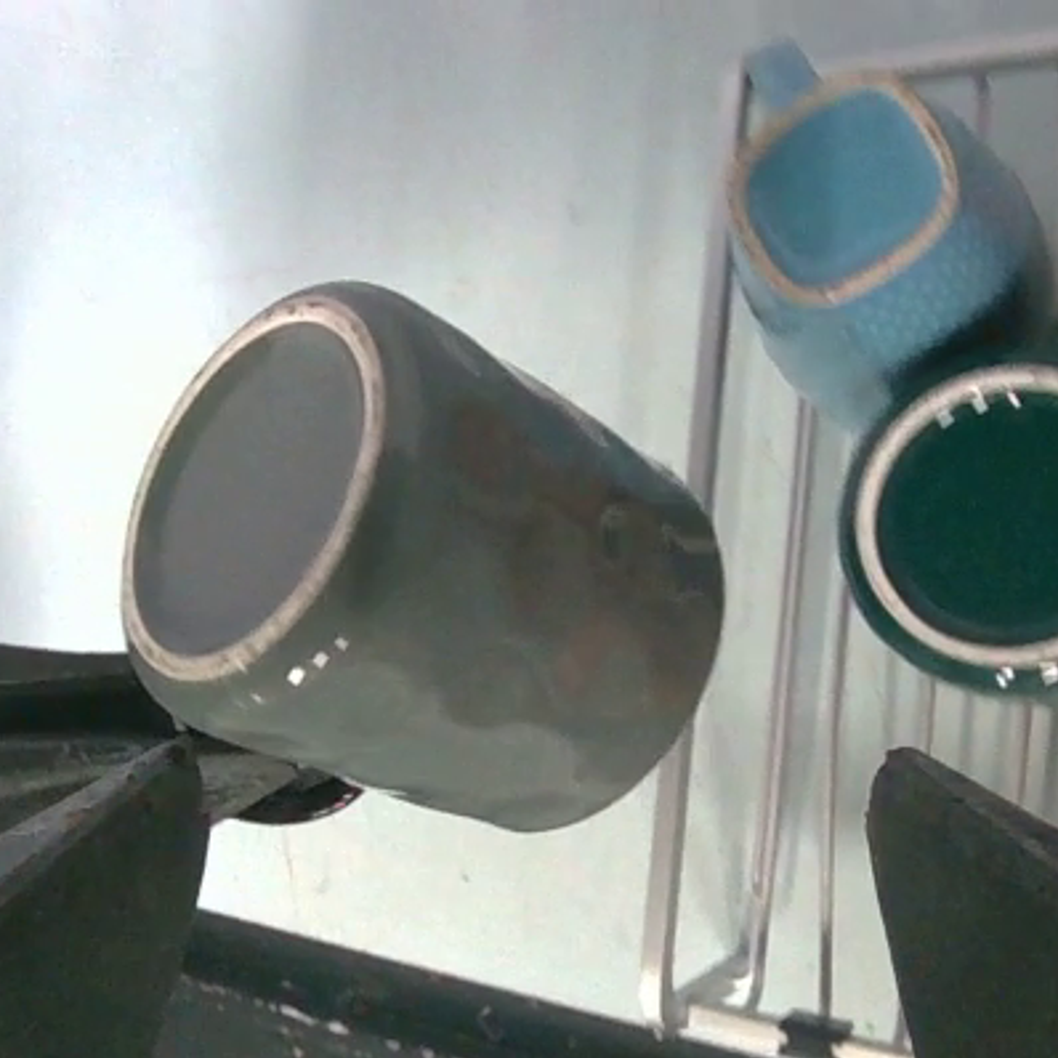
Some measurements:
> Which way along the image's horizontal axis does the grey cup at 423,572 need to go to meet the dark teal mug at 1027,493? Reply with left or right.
right
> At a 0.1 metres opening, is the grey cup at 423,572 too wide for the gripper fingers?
no
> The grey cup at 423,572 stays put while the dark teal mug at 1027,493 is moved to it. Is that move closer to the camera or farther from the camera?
closer
